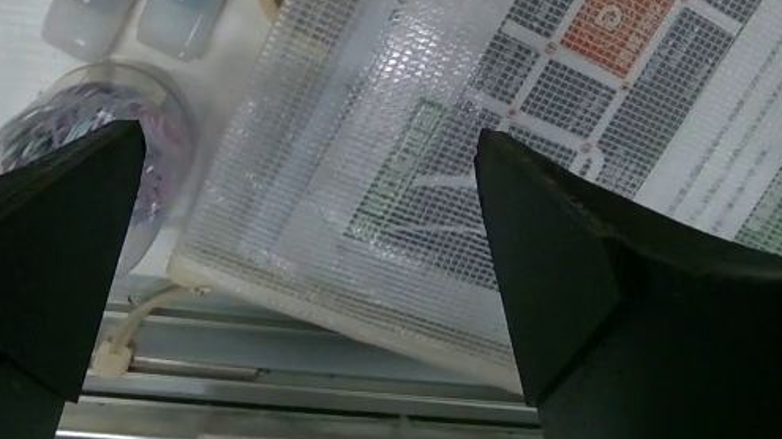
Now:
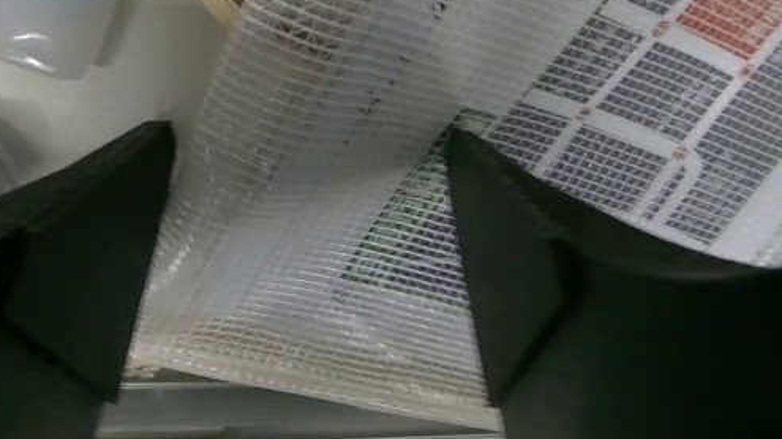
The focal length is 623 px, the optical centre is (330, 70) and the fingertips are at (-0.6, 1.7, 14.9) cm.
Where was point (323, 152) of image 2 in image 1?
[326, 125]
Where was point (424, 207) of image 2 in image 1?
[402, 182]
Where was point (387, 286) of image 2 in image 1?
[377, 245]
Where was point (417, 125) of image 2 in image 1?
[392, 110]
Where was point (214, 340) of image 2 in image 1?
[249, 271]
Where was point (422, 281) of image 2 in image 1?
[402, 243]
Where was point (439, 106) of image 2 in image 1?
[405, 96]
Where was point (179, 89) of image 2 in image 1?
[247, 71]
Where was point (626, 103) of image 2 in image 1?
[540, 107]
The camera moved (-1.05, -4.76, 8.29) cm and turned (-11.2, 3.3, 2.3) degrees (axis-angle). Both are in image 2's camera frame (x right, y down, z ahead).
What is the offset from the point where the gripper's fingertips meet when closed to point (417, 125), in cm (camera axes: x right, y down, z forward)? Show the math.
In image 1: (392, 110)
Lens distortion: small
With the camera's turn undone = (392, 110) rotated by (11.2, -3.3, -2.3) degrees = (355, -14)
Parallax in y = -14 - 125 = -139 px
Pixels from centre = -14 - 70 = -84 px
Depth = (focal length · move down - pixels from centre · move ahead) / parallax = (623 · (-4.76) - (-84) · 8.29) / (-139) = (-2965.48 - (-696.36)) / (-139) = -2269.12 / (-139) = 16.3 cm
Right of the camera = (x - centre x) · depth / focal length = (417 - 330) · 16.3 / 623 = 2.3 cm
Down from the camera = (y - centre y) · depth / focal length = (125 - 70) · 16.3 / 623 = 1.4 cm
Offset = (right, down, depth) - fingertips = (2.3, 1.4, 16.3) - (-0.6, 1.7, 14.9) = (2.9, -0.3, 1.4) cm
If I closed now, would that point be between the fingertips? maybe
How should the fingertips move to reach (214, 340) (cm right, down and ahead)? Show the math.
In image 1: (249, 271)
Lens distortion: small
With the camera's turn undone = (249, 271) rotated by (11.2, -3.3, -2.3) degrees = (222, 148)
Parallax in y = 148 - 340 = -192 px
Pixels from centre = 148 - 70 = 78 px
Depth = (focal length · move down - pixels from centre · move ahead) / parallax = (623 · (-4.76) - 78 · 8.29) / (-192) = (-2965.48 - 646.62) / (-192) = -3612.1 / (-192) = 18.8 cm
Right of the camera = (x - centre x) · depth / focal length = (214 - 330) · 18.8 / 623 = -3.5 cm
Down from the camera = (y - centre y) · depth / focal length = (340 - 70) · 18.8 / 623 = 8.1 cm
Offset = (right, down, depth) - fingertips = (-3.5, 8.1, 18.8) - (-0.6, 1.7, 14.9) = (-2.9, 6.4, 3.9) cm
If I closed now, would that point be between the fingertips? no
